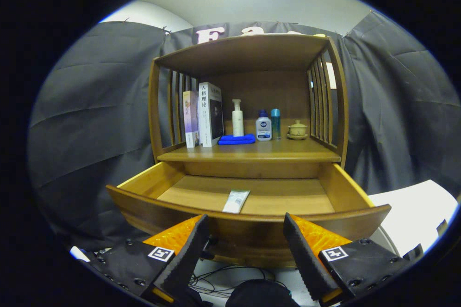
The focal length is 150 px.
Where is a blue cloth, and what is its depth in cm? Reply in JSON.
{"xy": [228, 140], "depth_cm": 54.0}
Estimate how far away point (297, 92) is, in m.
0.60
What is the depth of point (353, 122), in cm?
88.6
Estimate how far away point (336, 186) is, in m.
0.29
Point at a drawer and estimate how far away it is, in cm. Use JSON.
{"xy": [178, 191], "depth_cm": 42.3}
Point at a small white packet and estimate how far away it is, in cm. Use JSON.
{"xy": [238, 195], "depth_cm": 37.9}
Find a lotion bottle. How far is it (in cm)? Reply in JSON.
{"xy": [236, 114], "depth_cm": 57.1}
